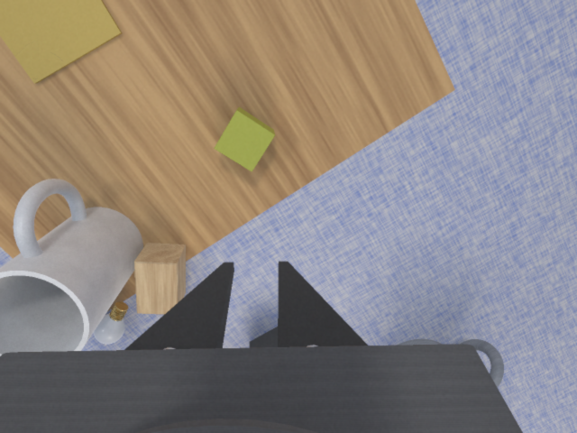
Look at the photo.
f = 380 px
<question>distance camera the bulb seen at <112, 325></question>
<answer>32.2cm</answer>
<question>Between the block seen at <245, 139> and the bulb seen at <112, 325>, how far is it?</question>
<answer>19.7cm</answer>
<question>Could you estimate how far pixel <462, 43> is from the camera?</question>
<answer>28.5cm</answer>
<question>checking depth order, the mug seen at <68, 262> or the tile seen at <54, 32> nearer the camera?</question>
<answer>The mug</answer>
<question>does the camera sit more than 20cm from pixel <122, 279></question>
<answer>Yes</answer>
